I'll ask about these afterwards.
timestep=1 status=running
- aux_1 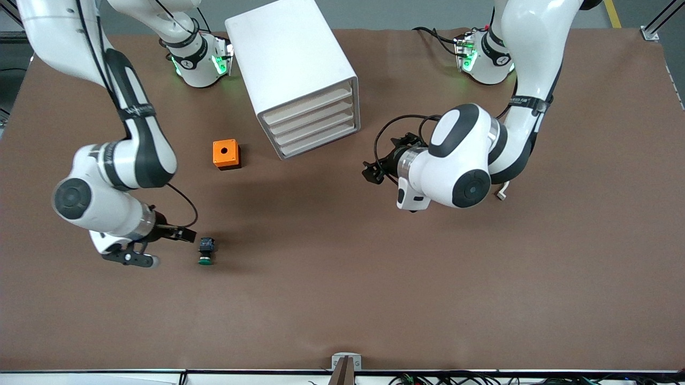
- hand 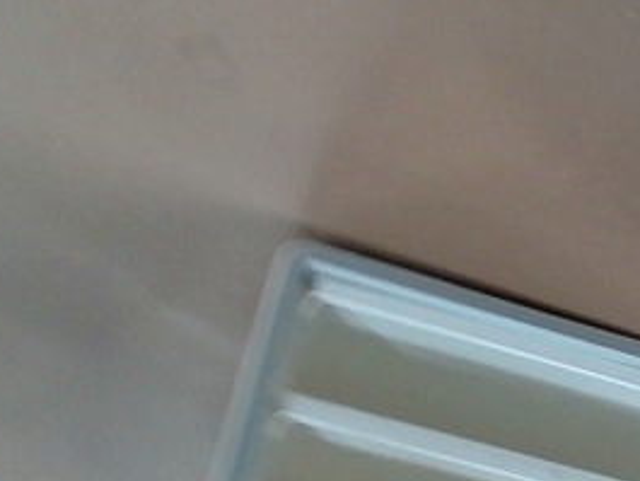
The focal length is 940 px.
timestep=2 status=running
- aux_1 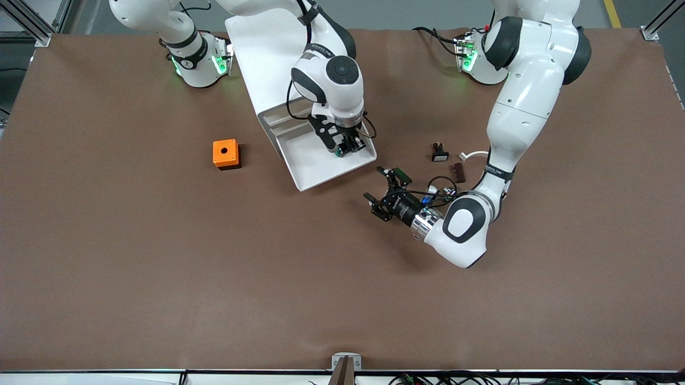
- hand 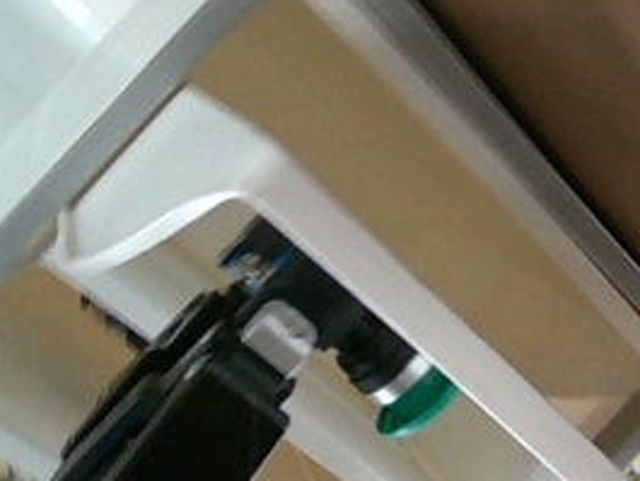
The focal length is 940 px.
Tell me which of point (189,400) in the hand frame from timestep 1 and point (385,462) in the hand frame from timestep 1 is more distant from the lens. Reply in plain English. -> Point (189,400) in the hand frame from timestep 1 is the more distant one.
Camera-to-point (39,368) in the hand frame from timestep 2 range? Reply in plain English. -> The depth is 399 mm.
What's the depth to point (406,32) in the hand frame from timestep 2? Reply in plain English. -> About 356 mm from the camera.
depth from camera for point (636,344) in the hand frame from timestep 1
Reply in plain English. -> It's 466 mm away.
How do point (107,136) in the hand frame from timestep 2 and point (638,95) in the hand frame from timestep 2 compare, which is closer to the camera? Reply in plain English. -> Point (638,95) in the hand frame from timestep 2 is closest.
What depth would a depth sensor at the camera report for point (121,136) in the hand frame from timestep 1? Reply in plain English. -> Roughly 458 mm.
